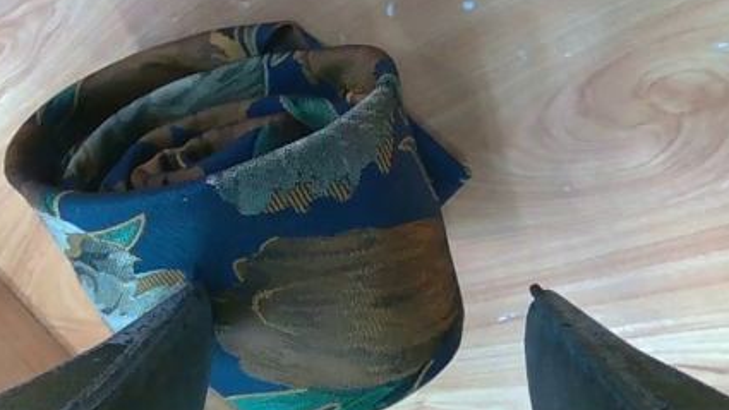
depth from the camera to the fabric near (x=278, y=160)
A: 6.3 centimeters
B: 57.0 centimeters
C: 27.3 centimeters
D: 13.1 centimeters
D
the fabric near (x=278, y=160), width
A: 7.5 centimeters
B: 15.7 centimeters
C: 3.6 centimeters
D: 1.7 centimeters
A
